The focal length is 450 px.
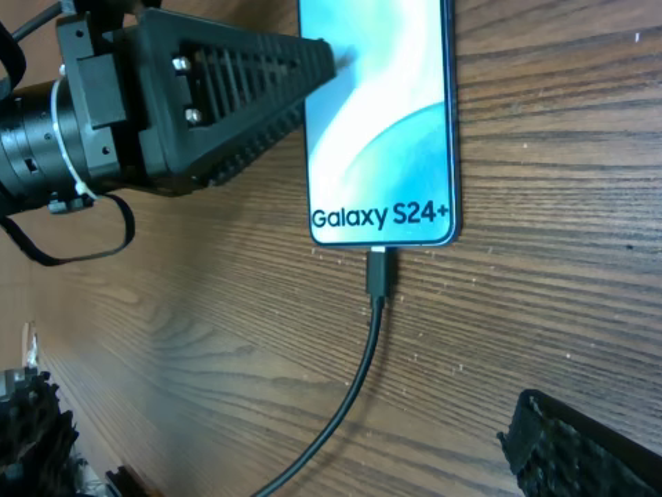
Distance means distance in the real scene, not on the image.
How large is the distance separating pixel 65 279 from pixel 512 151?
23.85 inches

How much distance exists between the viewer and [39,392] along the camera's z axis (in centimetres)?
8.1

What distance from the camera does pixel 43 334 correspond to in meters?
0.693

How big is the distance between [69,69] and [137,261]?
282mm

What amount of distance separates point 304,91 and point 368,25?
0.043 m

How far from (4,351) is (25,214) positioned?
0.766 feet

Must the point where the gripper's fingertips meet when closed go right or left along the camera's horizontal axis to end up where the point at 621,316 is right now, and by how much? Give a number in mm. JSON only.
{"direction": "right", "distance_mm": 102}

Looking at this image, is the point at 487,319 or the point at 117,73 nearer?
the point at 117,73

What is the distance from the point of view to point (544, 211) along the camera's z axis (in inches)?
6.57

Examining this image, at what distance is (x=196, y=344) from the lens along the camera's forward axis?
0.345 m

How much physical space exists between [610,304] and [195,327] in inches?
10.99

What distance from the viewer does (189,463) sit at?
1.191ft

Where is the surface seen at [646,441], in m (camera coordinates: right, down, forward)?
(0.100, 0.061, 0.150)

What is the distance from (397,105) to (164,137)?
0.099m

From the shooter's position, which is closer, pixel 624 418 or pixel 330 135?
pixel 624 418

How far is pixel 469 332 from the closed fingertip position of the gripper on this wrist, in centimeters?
11.4

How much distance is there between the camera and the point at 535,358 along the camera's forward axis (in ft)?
0.563

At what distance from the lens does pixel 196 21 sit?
17.9 cm

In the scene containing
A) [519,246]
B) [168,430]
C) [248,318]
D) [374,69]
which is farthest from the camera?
[168,430]

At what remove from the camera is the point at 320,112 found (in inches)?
8.87

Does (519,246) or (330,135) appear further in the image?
(330,135)

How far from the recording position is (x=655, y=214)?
14.5cm

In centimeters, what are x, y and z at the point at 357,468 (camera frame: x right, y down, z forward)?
(1.4, 11.5, 23.5)

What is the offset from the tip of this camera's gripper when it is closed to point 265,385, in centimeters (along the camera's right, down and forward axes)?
(-3.5, 5.4, 19.2)

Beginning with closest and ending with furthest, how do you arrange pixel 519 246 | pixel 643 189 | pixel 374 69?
pixel 643 189 < pixel 519 246 < pixel 374 69

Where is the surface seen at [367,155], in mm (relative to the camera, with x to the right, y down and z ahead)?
(16, -43, 208)

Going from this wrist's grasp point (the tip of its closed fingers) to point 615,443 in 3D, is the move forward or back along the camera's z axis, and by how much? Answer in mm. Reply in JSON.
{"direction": "back", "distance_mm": 22}
